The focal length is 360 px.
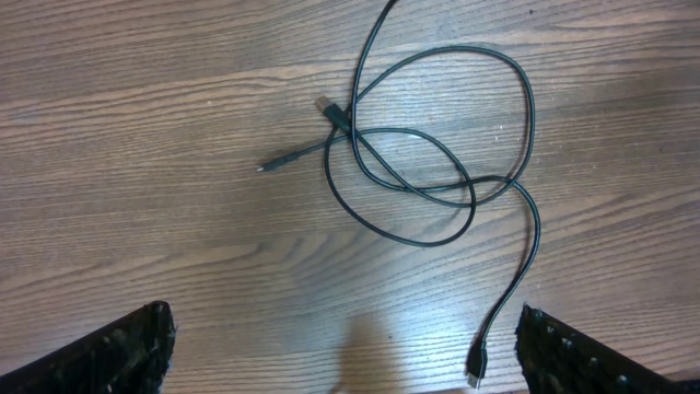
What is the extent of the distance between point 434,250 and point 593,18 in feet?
0.84

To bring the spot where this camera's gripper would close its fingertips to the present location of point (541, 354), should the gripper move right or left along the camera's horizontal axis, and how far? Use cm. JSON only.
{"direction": "right", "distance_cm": 4.7}

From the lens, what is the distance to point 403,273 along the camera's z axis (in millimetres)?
354

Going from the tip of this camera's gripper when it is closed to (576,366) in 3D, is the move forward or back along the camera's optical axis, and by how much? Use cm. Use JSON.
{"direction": "back", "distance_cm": 2.3}

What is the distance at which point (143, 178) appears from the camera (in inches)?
13.49

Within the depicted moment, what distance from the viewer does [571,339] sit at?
75 mm

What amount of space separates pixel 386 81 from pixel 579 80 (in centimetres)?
17.8

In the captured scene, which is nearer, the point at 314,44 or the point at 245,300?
the point at 314,44

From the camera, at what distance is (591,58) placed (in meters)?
0.32

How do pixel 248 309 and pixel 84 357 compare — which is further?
pixel 248 309

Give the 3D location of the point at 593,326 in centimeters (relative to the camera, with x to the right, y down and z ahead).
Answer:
(24.8, 13.2, 36.0)

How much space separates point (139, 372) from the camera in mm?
81

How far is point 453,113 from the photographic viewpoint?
0.33m

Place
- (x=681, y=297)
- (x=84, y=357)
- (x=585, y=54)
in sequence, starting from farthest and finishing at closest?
1. (x=681, y=297)
2. (x=585, y=54)
3. (x=84, y=357)

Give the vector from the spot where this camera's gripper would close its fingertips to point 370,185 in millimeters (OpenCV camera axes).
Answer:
(19, -45, 246)

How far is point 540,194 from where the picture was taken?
34.1cm

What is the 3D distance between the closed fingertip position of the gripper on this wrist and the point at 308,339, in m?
0.30

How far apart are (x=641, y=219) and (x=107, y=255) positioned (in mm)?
530

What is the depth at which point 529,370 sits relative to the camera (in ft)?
0.29

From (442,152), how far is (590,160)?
0.465 feet

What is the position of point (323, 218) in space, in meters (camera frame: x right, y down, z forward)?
(-0.027, 0.020, 0.347)

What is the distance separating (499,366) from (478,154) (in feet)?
0.72

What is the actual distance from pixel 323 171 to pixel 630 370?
0.29 metres

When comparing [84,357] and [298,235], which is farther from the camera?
[298,235]

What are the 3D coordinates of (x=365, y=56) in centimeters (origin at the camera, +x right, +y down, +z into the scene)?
(1.3, -12.8, 32.3)

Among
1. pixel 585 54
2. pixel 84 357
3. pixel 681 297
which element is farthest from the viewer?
pixel 681 297

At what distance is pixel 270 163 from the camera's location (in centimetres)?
33.8
